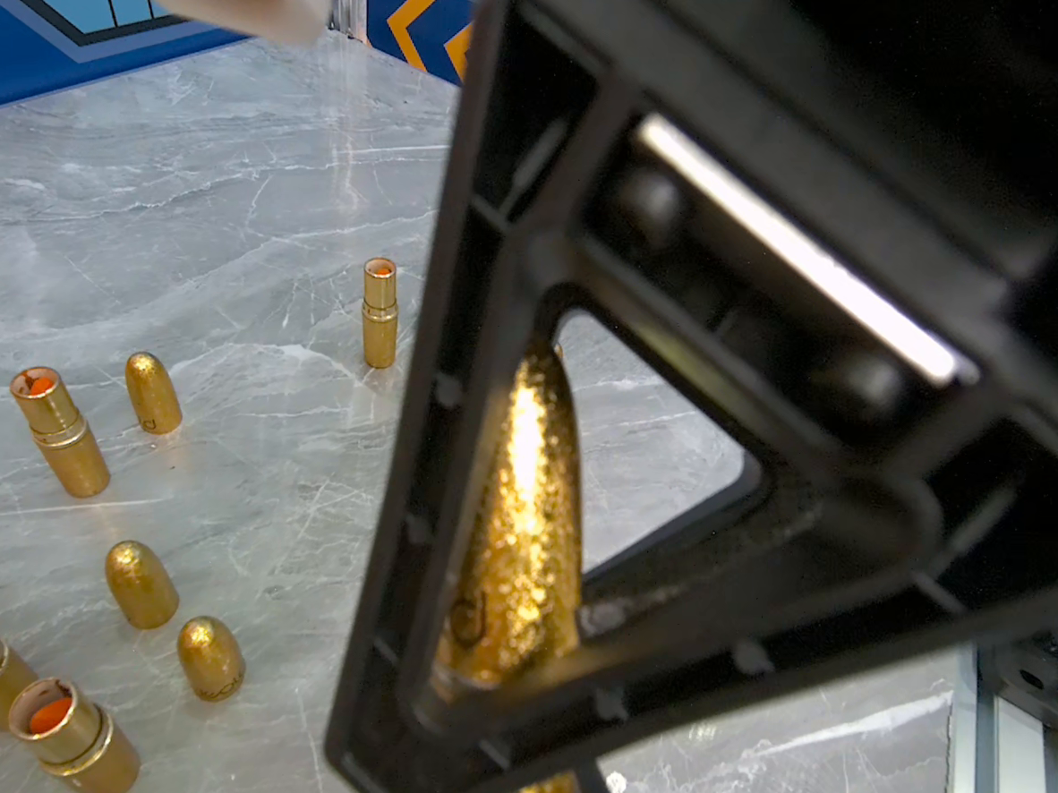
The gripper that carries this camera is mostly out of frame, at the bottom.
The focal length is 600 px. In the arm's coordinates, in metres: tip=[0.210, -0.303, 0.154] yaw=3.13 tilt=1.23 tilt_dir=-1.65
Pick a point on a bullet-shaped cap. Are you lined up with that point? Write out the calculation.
Bullet-shaped cap: at (140, 583)
Going straight down, the gripper lands at: (506, 780)
Gap right in the picture ≈ -0.117 m
Gap up in the picture ≈ 0.088 m
Picture right, in the arm's axes = (cos(yaw), sin(yaw)) = (cos(3.13), sin(3.13)) = (-1.000, 0.012)
Picture up, in the arm's axes = (-sin(yaw), cos(yaw)) = (-0.012, -1.000)
Move = gap right × picture right + gap up × picture up = -0.117 × (-1.000, 0.012) + 0.088 × (-0.012, -1.000) = (0.116, -0.089) m
Target = tip + move = (0.210, -0.303) + (0.116, -0.089) = (0.326, -0.392) m
Length of the move = √(0.116² + (-0.089)²) = 0.146 m
Lined up (within 0.02 m)? 0.146 ≥ 0.02, so no
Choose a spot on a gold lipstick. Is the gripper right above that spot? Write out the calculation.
Gold lipstick: at (62, 434)
Going straight down, the gripper lands at: (506, 780)
Gap right in the picture ≈ -0.164 m
Gap up in the picture ≈ 0.140 m
Picture right, in the arm's axes = (cos(yaw), sin(yaw)) = (cos(3.13), sin(3.13)) = (-1.000, 0.012)
Picture up, in the arm's axes = (-sin(yaw), cos(yaw)) = (-0.012, -1.000)
Move = gap right × picture right + gap up × picture up = -0.164 × (-1.000, 0.012) + 0.140 × (-0.012, -1.000) = (0.162, -0.142) m
Target = tip + move = (0.210, -0.303) + (0.162, -0.142) = (0.372, -0.445) m
Length of the move = √(0.162² + (-0.142)²) = 0.215 m
Lined up (within 0.02 m)? 0.215 ≥ 0.02, so no
